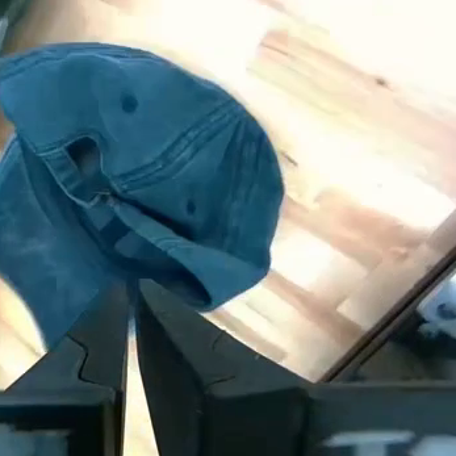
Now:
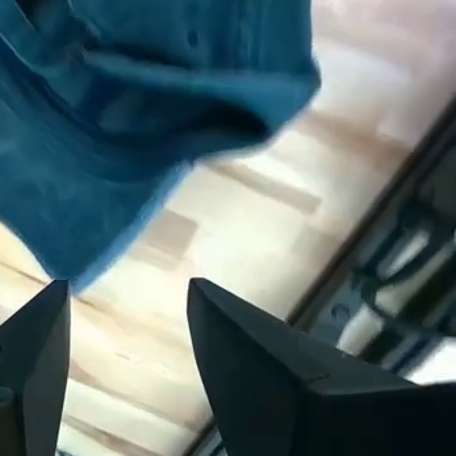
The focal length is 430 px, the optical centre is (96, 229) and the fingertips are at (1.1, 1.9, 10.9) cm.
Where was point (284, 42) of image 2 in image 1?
[254, 229]
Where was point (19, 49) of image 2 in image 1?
[63, 183]
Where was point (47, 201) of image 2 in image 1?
[60, 295]
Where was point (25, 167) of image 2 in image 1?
[51, 266]
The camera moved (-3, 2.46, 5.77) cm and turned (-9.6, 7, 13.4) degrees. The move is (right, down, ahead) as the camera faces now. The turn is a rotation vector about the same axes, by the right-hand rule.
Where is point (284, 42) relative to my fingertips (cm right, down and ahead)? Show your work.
In image 1: (254, 229)
Lens distortion: small
Without the rotation = (254, 229) rotated by (9.6, -7, -13.4) degrees = (187, 128)
Parallax in x = 187 - 284 = -97 px
Pixels from centre = 187 - 96 = 91 px
Depth = (focal length · move right - pixels from centre · move ahead) / parallax = (430 · (-3) - 91 · 5.77) / (-97) = (-1290 - 525.07) / (-97) = -1815.07 / (-97) = 18.7 cm
Right of the camera = (x - centre x) · depth / focal length = (284 - 96) · 18.7 / 430 = 8.2 cm
Down from the camera = (y - centre y) · depth / focal length = (42 - 229) · 18.7 / 430 = -8.1 cm
Offset = (right, down, depth) - fingertips = (8.2, -8.1, 18.7) - (1.1, 1.9, 10.9) = (7.1, -10.0, 7.8) cm
Between the fingers? no
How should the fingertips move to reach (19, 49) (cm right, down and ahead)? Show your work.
In image 1: (63, 183)
Lens distortion: small
Without the rotation = (63, 183) rotated by (9.6, -7, -13.4) degrees = (-11, 123)
Parallax in y = 123 - 49 = 74 px
Pixels from centre = 123 - 229 = -106 px
Depth = (focal length · move down - pixels from centre · move ahead) / parallax = (430 · 2.46 - (-106) · 5.77) / 74 = (1057.8 - (-611.62)) / 74 = 1669.42 / 74 = 22.6 cm
Right of the camera = (x - centre x) · depth / focal length = (19 - 96) · 22.6 / 430 = -4.0 cm
Down from the camera = (y - centre y) · depth / focal length = (49 - 229) · 22.6 / 430 = -9.5 cm
Offset = (right, down, depth) - fingertips = (-4.0, -9.5, 22.6) - (1.1, 1.9, 10.9) = (-5.1, -11.4, 11.7) cm
Between the fingers? no
